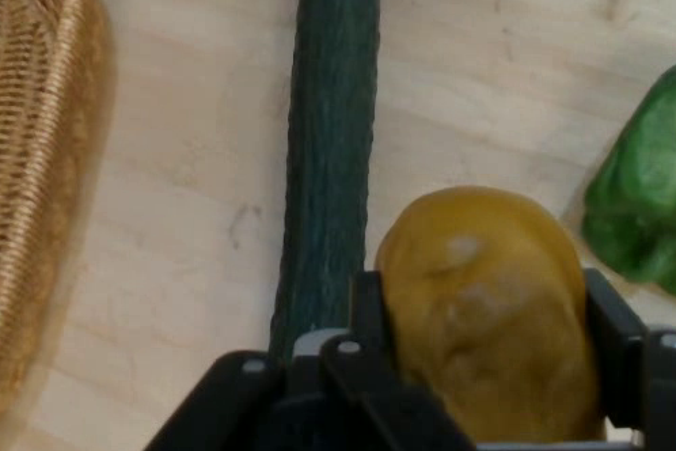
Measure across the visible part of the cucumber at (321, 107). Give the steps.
Actual size: about 3.6 cm
Edge pixels: (291, 105), (374, 112)
Apparent size = sqrt((374 - 291)^2 + (112 - 105)^2) = 83 px
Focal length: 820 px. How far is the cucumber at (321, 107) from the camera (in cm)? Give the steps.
Depth = focal length * actual size / apparent size = 820 * 3.6 / 83 = 35.6 cm
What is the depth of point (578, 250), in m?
0.340
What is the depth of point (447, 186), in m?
0.362
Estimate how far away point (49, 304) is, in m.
0.374
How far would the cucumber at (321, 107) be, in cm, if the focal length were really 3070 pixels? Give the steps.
Depth = focal length * actual size / apparent size = 3070 * 3.6 / 83 = 133.2 cm
